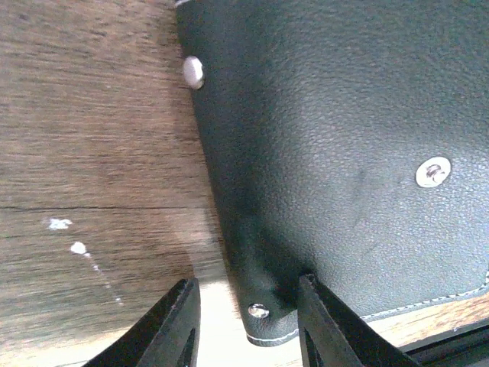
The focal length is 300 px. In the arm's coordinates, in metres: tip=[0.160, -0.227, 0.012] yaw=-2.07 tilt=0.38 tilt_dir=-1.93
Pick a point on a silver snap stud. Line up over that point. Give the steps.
Silver snap stud: at (192, 65)
Going straight down, the gripper lands at: (249, 295)
Gap right in the picture ~ -0.012 m
Gap up in the picture ~ 0.068 m
Picture right, in the arm's axes = (cos(yaw), sin(yaw)) = (cos(-2.07), sin(-2.07)) = (-0.479, -0.878)
Picture up, in the arm's axes = (-sin(yaw), cos(yaw)) = (0.878, -0.479)
Move = gap right * picture right + gap up * picture up = -0.012 * (-0.479, -0.878) + 0.068 * (0.878, -0.479) = (0.065, -0.022) m
Target = tip + move = (0.160, -0.227) + (0.065, -0.022) = (0.225, -0.249) m
Length of the move = sqrt(0.065**2 + (-0.022)**2) = 0.069 m
Already lined up (within 0.02 m)? 0.069 >= 0.02, so no
